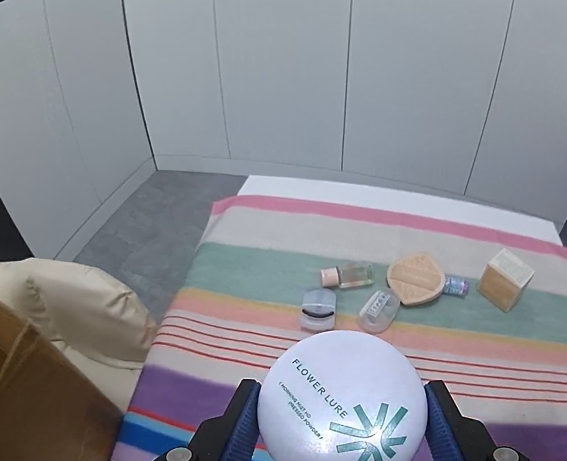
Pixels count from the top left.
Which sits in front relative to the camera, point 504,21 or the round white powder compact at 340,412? the round white powder compact at 340,412
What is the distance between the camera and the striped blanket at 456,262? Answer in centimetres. 41.8 cm
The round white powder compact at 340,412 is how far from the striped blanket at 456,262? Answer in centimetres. 38.6 cm
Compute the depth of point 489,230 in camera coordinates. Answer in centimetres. 46.3 cm
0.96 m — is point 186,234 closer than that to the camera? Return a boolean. false
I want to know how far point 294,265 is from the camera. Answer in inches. 17.0 in
